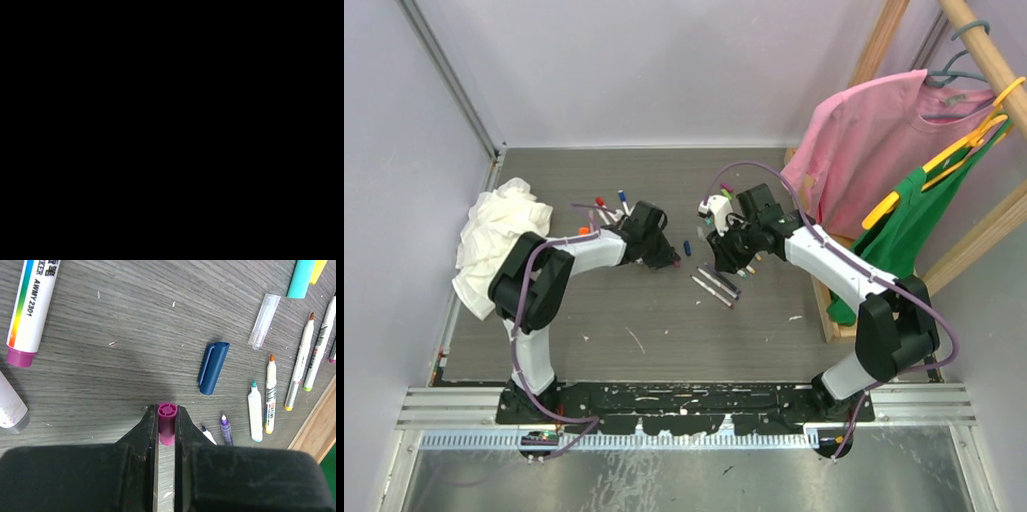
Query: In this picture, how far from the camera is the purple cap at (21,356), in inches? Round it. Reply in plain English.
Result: Looks like 3 inches.
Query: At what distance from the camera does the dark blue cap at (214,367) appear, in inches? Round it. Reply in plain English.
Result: It's about 6 inches away.
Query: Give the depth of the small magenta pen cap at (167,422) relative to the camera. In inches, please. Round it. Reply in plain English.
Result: It's 5 inches away.
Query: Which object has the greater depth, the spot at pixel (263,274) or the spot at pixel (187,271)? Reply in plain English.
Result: The spot at pixel (263,274) is more distant.
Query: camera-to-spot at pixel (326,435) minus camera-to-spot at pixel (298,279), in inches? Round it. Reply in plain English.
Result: 7 inches behind.
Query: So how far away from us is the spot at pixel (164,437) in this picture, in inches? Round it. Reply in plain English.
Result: The spot at pixel (164,437) sits about 6 inches away.
